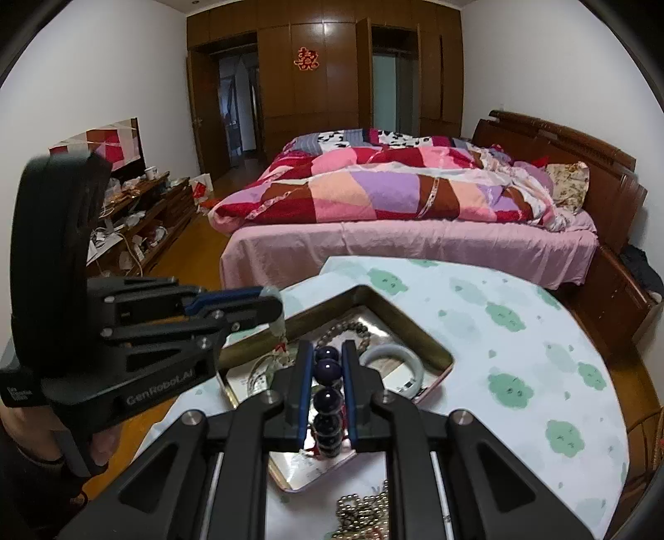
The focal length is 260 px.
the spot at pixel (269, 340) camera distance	26.2cm
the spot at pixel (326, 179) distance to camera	88.5cm
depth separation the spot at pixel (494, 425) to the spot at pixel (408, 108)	248.9cm
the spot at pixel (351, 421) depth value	7.2cm
